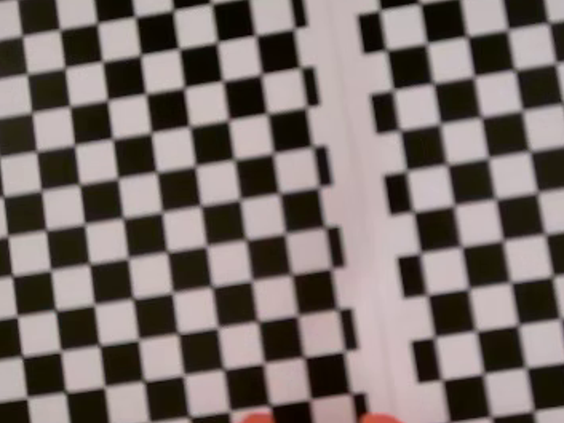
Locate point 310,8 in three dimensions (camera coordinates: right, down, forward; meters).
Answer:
(0.005, -0.034, 0.091)

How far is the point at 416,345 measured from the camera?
0.092m

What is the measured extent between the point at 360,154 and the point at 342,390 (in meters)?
0.040

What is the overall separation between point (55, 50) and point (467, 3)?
0.070 m

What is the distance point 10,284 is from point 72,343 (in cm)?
1.5

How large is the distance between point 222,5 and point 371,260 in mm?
50

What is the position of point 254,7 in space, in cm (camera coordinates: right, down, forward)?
(-0.5, -3.5, 9.2)

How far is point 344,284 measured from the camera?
0.093 m

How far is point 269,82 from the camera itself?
0.093 metres

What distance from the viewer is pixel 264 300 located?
9.5cm

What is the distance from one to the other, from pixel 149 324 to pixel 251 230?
23 mm

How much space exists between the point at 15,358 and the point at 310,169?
5.9 cm

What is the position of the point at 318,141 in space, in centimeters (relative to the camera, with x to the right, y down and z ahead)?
(0.6, -1.2, 9.2)

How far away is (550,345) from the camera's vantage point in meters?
0.089

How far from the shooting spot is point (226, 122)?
94mm

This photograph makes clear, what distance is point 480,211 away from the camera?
0.090m

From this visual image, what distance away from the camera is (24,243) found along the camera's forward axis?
0.100m

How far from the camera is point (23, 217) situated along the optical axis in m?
0.100
